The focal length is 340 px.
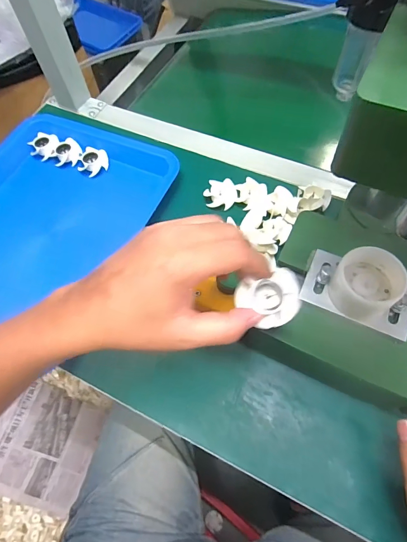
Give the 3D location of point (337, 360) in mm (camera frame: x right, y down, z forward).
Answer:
(130, 87, 335)

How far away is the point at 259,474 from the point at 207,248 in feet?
0.809

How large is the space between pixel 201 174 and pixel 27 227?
298mm

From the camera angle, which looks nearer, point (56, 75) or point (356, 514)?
point (356, 514)

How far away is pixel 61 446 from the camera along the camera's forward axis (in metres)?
0.855

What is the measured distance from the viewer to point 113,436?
0.501 meters

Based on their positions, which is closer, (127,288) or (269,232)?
(127,288)

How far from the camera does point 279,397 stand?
35.8 cm

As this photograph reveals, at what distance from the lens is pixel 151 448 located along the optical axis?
503mm

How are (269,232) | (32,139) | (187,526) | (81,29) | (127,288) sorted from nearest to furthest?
(127,288) < (269,232) < (187,526) < (32,139) < (81,29)

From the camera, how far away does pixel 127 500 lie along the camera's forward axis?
469mm

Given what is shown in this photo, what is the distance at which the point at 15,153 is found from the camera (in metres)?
0.514

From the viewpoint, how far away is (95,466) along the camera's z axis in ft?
1.615

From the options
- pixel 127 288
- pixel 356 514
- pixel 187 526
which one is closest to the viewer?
pixel 127 288

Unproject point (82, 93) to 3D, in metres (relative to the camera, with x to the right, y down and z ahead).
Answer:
(-0.199, -0.293, 0.566)

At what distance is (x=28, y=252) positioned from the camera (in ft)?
1.842

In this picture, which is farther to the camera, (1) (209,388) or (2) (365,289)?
(1) (209,388)

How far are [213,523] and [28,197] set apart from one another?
0.880 m

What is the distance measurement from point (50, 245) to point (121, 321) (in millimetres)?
414

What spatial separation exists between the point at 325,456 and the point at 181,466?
267 millimetres

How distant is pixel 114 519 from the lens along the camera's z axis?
1.462 ft

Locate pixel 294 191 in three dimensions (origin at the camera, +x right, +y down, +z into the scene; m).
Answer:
(0.116, -0.100, 0.436)

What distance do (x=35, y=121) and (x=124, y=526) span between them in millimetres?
589
